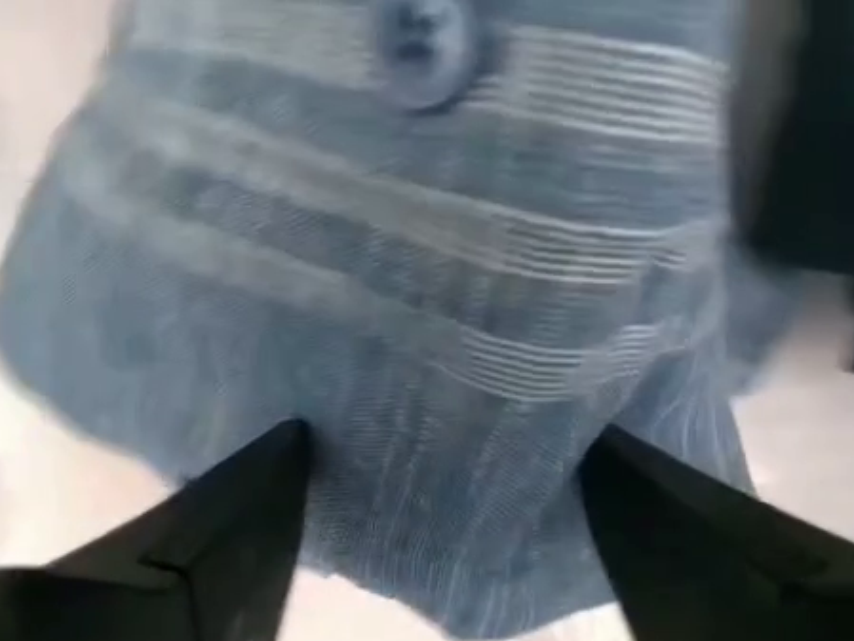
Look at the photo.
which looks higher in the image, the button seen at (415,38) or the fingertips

The button seen at (415,38).

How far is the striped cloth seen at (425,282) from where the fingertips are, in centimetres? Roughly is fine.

About 3 centimetres.

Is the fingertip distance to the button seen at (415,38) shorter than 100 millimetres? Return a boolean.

True

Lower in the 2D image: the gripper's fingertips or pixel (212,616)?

Pixel (212,616).

